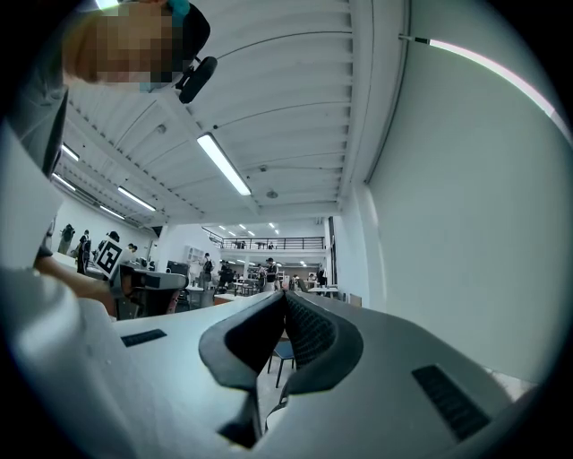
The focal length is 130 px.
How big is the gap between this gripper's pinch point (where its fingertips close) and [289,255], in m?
4.658

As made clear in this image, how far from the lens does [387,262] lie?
49.89 inches

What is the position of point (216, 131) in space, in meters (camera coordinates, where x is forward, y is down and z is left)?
(1.386, -1.216, 0.906)

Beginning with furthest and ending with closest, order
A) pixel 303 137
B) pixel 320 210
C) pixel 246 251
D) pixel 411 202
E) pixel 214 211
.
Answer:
1. pixel 246 251
2. pixel 214 211
3. pixel 320 210
4. pixel 303 137
5. pixel 411 202

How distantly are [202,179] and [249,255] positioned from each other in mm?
3068

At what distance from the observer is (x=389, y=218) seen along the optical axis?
47.81 inches

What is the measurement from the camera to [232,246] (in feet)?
15.866

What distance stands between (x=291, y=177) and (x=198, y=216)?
3101 millimetres

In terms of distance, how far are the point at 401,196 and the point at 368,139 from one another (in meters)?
0.734

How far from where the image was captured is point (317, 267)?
4.735m

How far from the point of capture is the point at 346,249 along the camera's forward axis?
2.488m

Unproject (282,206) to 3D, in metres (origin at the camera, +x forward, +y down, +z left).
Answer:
(3.114, -0.470, 0.113)

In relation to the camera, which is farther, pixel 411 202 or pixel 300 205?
pixel 300 205

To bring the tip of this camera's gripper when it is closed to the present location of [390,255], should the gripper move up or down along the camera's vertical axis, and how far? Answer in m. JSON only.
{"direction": "down", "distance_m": 0.246}

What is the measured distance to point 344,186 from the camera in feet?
6.904

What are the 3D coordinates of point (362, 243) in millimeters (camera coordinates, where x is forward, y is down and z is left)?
(1587, 214, -958)

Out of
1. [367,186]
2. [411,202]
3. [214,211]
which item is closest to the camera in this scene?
[411,202]

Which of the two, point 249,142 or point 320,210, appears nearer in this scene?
point 249,142

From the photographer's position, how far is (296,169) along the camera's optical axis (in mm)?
2056

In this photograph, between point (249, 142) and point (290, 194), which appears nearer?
point (249, 142)

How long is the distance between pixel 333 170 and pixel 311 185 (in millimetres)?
504

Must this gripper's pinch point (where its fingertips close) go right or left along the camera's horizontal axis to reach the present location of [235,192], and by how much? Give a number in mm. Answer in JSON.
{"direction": "left", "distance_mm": 1076}

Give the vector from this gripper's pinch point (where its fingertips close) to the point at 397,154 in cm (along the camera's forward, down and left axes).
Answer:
(82.3, -70.5, -100.0)

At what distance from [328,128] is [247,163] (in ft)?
4.143

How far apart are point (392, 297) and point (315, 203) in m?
2.321

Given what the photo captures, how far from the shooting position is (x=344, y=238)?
263.3 centimetres

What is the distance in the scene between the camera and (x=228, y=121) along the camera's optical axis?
1.287 metres
